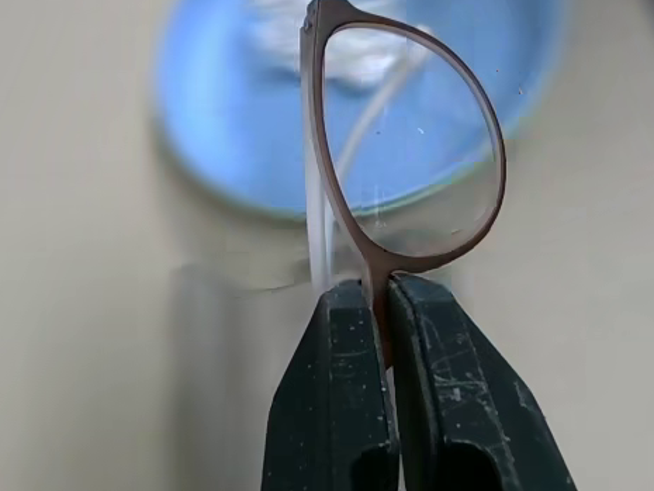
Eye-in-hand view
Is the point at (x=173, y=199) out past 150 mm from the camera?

Yes

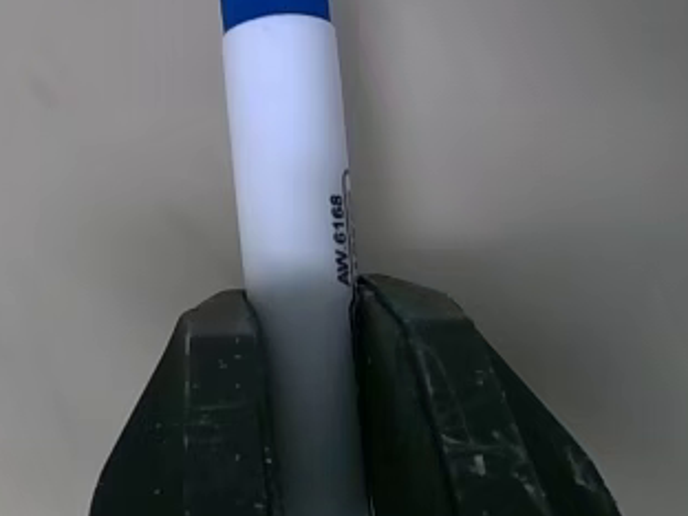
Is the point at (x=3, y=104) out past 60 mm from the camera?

Yes

